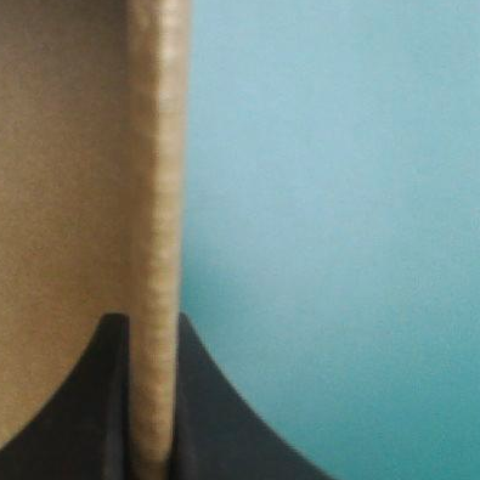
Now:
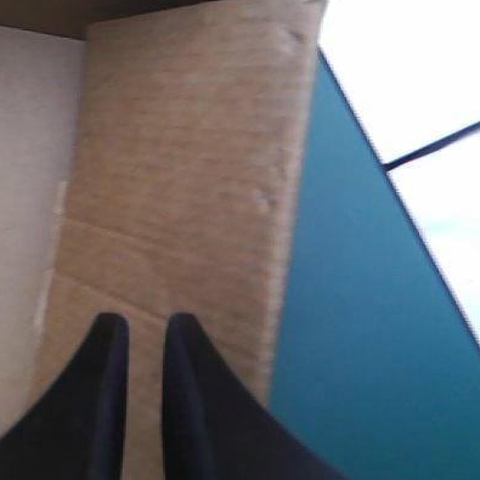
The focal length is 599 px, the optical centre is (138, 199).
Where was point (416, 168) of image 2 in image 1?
out of view
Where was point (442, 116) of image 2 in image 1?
out of view
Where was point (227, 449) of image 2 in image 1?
on the gripper
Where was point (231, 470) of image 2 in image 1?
on the gripper
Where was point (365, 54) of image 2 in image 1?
out of view
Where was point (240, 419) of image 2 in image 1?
on the gripper
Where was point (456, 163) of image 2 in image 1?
out of view
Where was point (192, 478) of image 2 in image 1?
on the gripper
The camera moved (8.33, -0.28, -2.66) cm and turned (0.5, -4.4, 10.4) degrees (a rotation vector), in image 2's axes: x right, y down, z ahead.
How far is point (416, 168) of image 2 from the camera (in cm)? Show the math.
Match in image 1: out of view, so can't triangulate
Depth by eye ≈ 26.0 cm
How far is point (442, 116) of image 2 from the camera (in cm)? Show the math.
Match in image 1: out of view, so can't triangulate
Depth by eye ≈ 26.0 cm
